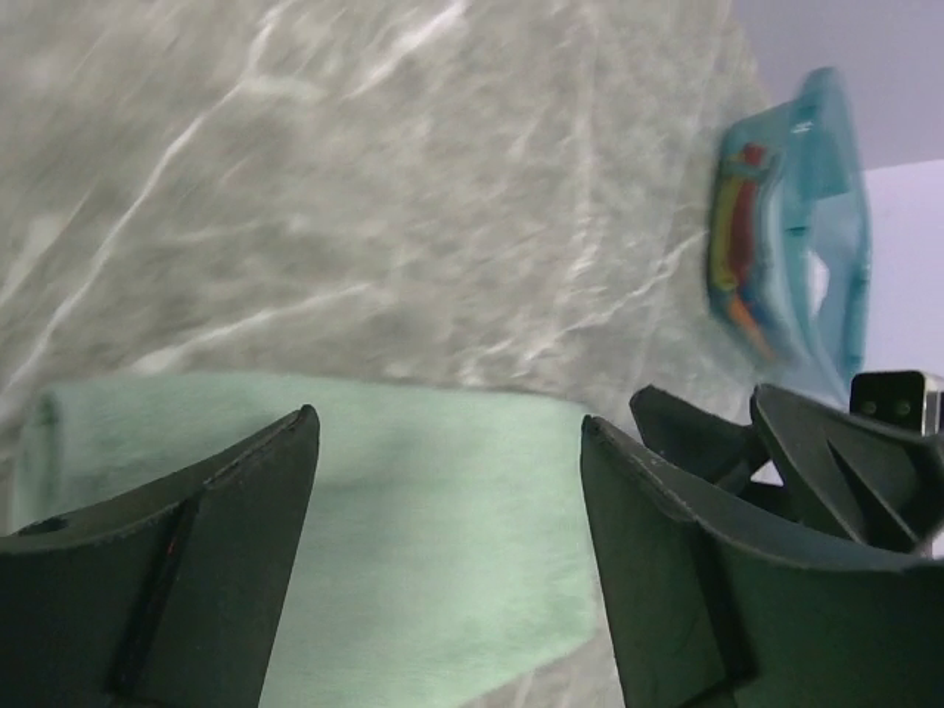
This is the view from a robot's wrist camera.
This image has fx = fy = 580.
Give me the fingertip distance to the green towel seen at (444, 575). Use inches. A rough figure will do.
5
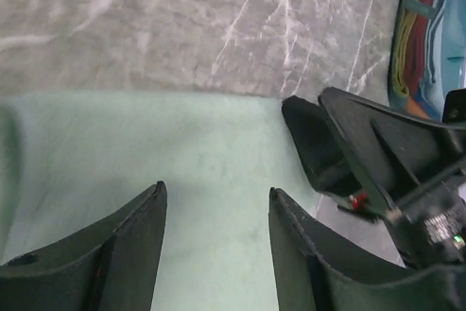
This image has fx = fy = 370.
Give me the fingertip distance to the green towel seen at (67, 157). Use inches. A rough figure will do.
3
